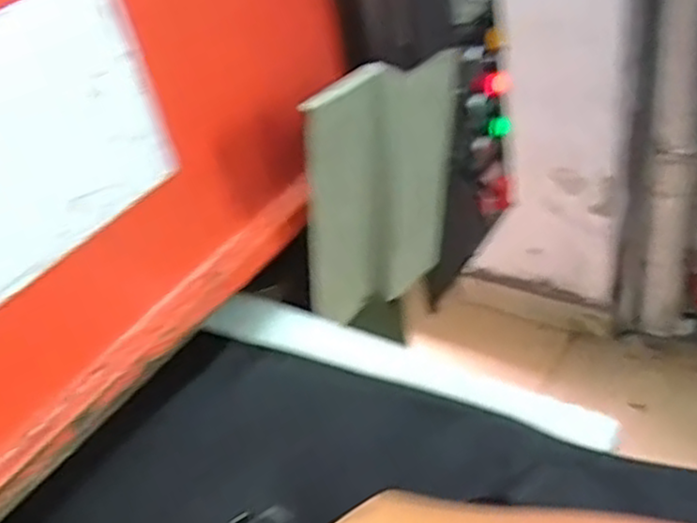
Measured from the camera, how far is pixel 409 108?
2.335ft

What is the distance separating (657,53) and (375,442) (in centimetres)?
128.1

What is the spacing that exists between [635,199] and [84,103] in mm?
1515

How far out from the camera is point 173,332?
62.5cm

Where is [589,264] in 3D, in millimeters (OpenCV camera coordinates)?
(650, 8, 2013)

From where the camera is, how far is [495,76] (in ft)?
3.081

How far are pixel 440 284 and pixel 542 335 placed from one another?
1.146m

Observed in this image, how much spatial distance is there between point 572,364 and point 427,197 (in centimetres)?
137.7

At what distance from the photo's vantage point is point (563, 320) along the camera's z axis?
79.95 inches

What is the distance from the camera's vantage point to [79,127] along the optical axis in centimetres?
53.7

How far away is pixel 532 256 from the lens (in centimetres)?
212.1

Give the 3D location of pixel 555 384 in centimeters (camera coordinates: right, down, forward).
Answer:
(56.7, 33.6, 205.3)

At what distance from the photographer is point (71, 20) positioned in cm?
50.9

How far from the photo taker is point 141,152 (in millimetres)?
585

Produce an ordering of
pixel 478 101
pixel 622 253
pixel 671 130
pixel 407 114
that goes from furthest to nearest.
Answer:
1. pixel 622 253
2. pixel 671 130
3. pixel 478 101
4. pixel 407 114

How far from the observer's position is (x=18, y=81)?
19.45 inches

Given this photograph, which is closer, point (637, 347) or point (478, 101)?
point (478, 101)

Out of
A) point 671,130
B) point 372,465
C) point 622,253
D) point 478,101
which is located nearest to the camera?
point 372,465

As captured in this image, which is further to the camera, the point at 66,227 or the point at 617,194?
the point at 617,194

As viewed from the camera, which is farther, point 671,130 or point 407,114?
point 671,130

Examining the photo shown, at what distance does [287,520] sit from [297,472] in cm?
4.3

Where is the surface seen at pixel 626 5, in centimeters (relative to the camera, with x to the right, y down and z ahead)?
(52.9, -48.8, 141.2)

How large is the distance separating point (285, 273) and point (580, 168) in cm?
111.0
